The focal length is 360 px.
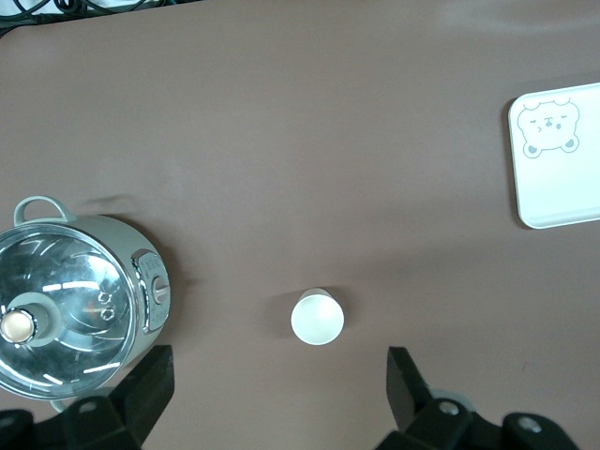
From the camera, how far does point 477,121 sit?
596mm

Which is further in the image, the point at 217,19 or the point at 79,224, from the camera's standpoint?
the point at 217,19

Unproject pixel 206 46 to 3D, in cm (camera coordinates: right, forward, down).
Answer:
(-15.6, 58.6, -29.7)

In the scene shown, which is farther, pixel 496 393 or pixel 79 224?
pixel 496 393

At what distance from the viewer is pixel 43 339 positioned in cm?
45.4

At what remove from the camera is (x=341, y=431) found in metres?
0.636

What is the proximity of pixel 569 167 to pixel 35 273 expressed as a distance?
0.854 metres

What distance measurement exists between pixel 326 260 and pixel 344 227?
6.3 centimetres

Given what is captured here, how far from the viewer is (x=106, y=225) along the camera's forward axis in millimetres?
535

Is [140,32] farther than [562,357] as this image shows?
No

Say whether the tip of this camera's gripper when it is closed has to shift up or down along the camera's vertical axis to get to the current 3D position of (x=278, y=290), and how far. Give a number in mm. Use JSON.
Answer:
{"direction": "down", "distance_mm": 41}

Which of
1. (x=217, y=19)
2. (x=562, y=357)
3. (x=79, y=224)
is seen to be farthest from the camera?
(x=562, y=357)

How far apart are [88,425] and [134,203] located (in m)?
0.562

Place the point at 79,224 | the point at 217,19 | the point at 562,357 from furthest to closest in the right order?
the point at 562,357
the point at 217,19
the point at 79,224

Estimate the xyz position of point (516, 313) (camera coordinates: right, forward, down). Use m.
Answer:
(0.367, 0.620, 0.145)

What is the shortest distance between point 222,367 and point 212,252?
200 mm

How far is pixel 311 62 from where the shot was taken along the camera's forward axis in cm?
58.8

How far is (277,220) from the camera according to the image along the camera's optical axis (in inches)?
23.94

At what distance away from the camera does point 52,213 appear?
606mm

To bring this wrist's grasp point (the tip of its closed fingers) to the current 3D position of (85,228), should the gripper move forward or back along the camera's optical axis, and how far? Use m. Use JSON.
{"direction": "forward", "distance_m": 0.327}

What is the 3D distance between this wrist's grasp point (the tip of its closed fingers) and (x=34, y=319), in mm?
424

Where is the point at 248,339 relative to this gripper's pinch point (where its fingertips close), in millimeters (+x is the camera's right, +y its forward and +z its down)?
(-83, 459, 128)

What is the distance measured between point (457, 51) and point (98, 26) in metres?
0.584

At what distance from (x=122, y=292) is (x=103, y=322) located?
5.6 cm

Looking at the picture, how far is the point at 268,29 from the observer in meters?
0.584

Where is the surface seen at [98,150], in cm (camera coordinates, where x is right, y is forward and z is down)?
(-33.9, 59.9, -13.0)

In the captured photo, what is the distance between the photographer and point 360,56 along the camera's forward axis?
588 mm
